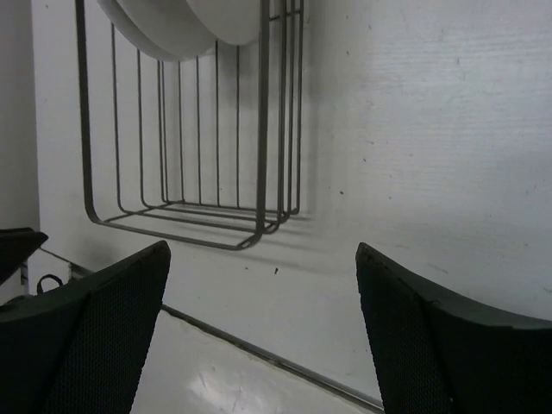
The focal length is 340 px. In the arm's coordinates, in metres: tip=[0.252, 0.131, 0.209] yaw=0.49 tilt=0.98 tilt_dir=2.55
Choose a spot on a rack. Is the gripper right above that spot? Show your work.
Rack: pixel (192, 151)
Going straight down, the gripper lands at: (391, 220)
Gap right in the image ≈ -0.257 m
Gap up in the image ≈ 0.077 m
Image right, in the arm's axes = (cos(yaw), sin(yaw)) = (cos(0.49), sin(0.49)) = (0.882, 0.471)
Image up, in the arm's axes = (-sin(yaw), cos(yaw)) = (-0.471, 0.882)
Move = gap right * image right + gap up * image up = -0.257 * (0.882, 0.471) + 0.077 * (-0.471, 0.882) = (-0.263, -0.053) m
Goal = tip + move = (0.252, 0.131) + (-0.263, -0.053) = (-0.011, 0.078) m
Length of the move = sqrt((-0.263)^2 + (-0.053)^2) = 0.268 m
Lined up (within 0.02 m)? 0.268 >= 0.02, so no
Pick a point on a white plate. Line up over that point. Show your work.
White plate: pixel (233, 19)
Going straight down, the gripper lands at: (391, 220)
Gap right in the image ≈ -0.117 m
Gap up in the image ≈ 0.177 m
Image right, in the arm's axes = (cos(yaw), sin(yaw)) = (cos(0.49), sin(0.49)) = (0.882, 0.471)
Image up, in the arm's axes = (-sin(yaw), cos(yaw)) = (-0.471, 0.882)
Move = gap right * image right + gap up * image up = -0.117 * (0.882, 0.471) + 0.177 * (-0.471, 0.882) = (-0.187, 0.101) m
Goal = tip + move = (0.252, 0.131) + (-0.187, 0.101) = (0.065, 0.232) m
Length of the move = sqrt((-0.187)^2 + 0.101^2) = 0.213 m
Already lined up (within 0.02 m)? 0.213 >= 0.02, so no
